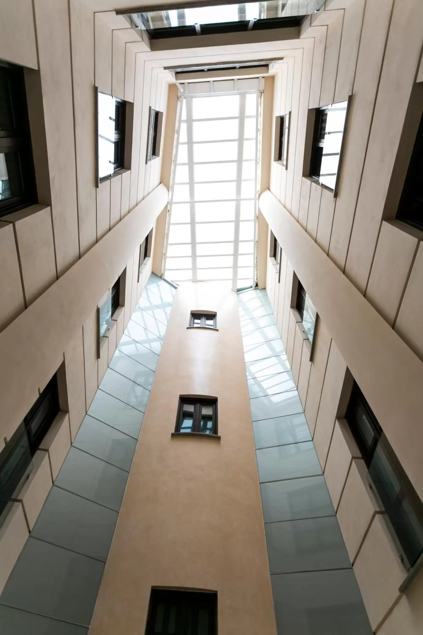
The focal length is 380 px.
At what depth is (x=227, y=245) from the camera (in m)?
21.7

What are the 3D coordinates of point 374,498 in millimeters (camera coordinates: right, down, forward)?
(2468, 2747, 5762)

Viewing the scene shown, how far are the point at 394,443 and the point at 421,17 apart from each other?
497 cm

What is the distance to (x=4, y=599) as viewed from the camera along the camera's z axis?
625 centimetres

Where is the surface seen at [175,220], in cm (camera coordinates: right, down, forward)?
(-195, -529, 2061)

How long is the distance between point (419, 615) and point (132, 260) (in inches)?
476

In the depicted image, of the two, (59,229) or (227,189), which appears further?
(227,189)

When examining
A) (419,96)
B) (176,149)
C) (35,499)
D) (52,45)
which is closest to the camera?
(419,96)

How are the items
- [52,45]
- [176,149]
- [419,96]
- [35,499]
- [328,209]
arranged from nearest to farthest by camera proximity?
[419,96] < [52,45] < [35,499] < [328,209] < [176,149]

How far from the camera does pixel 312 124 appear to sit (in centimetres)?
975

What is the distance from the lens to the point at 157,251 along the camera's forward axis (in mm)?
20750

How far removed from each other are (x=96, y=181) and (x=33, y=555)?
7.37 meters

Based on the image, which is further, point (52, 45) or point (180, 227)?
point (180, 227)

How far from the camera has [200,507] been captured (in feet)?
31.2

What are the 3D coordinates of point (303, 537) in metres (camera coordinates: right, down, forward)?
(2.10, 5.02, 8.65)

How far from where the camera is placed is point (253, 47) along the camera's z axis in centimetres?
1052

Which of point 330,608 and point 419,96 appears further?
point 330,608

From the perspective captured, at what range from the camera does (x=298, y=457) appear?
10180 millimetres

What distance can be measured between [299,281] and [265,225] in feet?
27.6

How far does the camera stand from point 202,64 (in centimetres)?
1206

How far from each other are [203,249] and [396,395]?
18.1 meters

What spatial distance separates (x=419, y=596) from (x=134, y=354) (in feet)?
35.2

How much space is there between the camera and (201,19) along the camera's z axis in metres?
8.24
